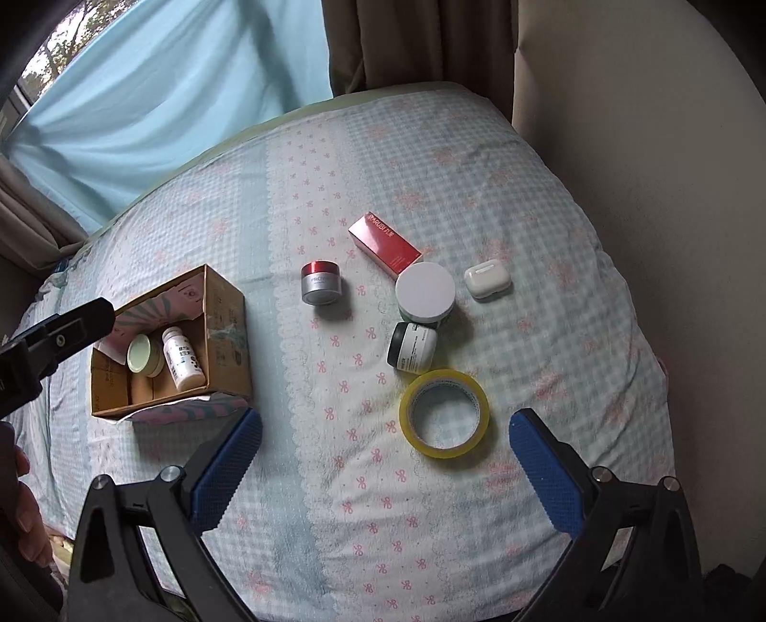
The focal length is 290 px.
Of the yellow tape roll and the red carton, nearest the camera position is the yellow tape roll.
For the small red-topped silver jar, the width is 51 mm.
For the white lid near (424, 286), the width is 67 mm.
